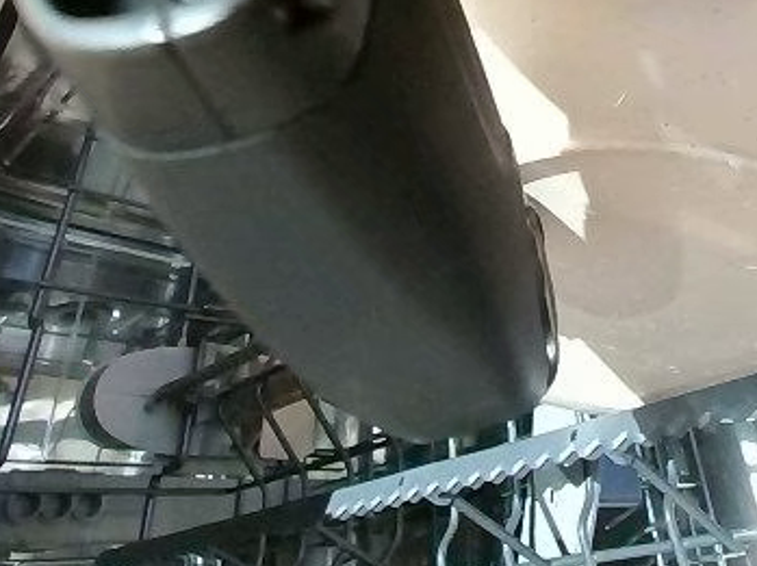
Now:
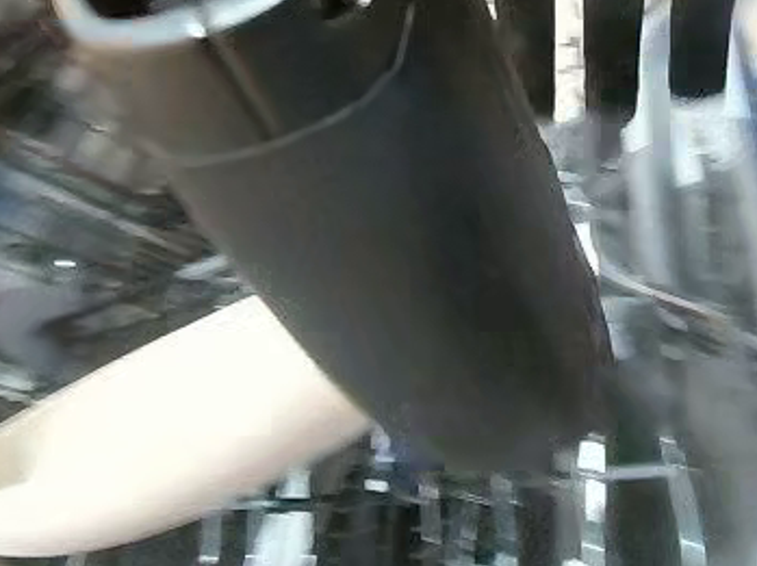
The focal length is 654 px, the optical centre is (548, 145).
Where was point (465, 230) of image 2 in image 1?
on the gripper
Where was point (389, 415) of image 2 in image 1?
on the gripper
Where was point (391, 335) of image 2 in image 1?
on the gripper
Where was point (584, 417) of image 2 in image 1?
on the gripper
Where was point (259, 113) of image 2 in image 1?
on the gripper
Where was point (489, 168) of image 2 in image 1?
on the gripper
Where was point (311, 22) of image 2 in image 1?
on the gripper
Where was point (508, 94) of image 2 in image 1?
on the gripper
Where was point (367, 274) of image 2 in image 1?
on the gripper
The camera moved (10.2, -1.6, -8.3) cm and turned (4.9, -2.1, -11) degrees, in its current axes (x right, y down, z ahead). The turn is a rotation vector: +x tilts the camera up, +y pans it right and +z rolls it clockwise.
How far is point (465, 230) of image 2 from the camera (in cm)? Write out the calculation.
In image 1: it moves with the camera, so can't triangulate
Estimated depth ≈ 7.3 cm
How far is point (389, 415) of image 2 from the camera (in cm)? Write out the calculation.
In image 1: it moves with the camera, so can't triangulate
Estimated depth ≈ 9.3 cm
